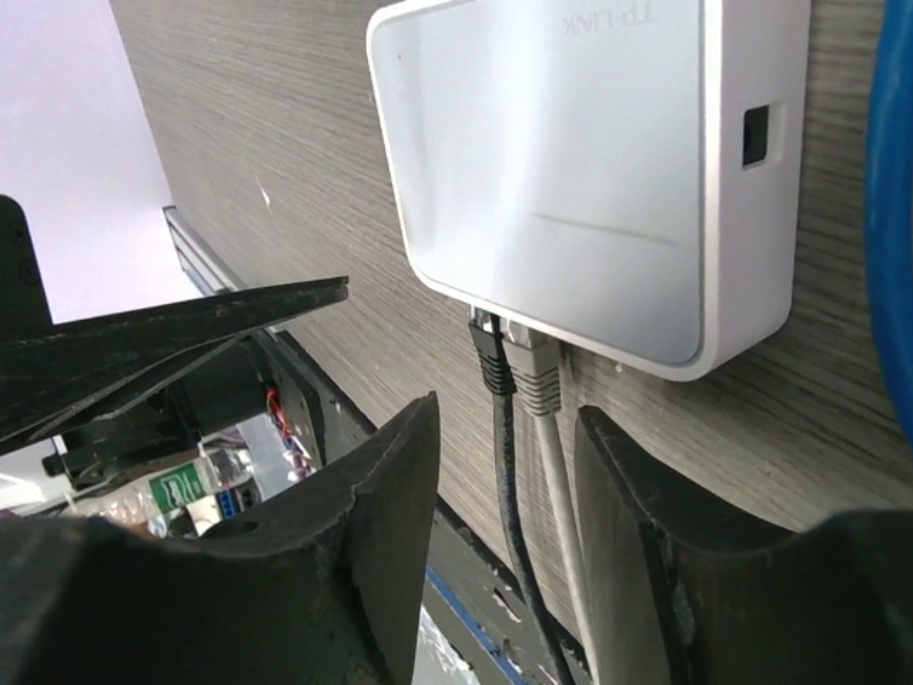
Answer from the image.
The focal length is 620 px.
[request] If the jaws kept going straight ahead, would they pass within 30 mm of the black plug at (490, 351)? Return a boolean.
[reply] true
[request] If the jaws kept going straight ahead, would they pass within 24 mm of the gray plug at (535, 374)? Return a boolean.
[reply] true
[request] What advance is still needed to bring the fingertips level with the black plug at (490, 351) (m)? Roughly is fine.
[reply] 0.03
